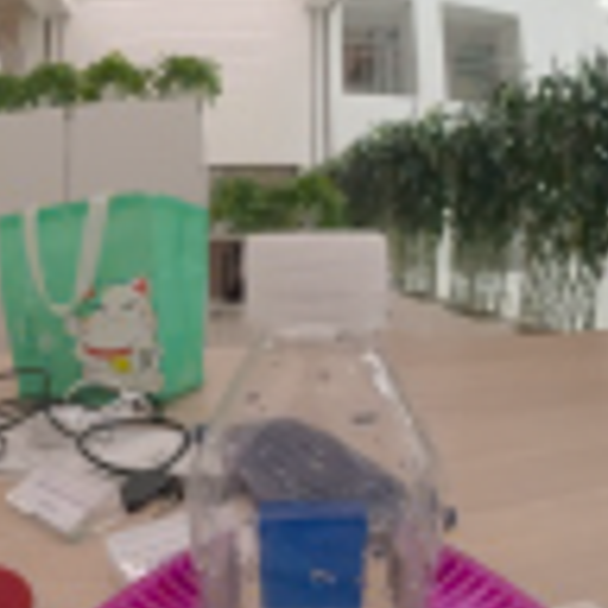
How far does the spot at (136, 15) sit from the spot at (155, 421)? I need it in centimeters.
about 844.5 centimeters

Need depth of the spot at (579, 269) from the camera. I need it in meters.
about 2.647 meters

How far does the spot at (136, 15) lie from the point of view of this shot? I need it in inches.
about 287.8 inches

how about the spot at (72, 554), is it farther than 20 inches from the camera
nope

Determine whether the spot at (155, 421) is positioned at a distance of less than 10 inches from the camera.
nope

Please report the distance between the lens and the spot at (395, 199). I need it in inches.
about 179.3 inches

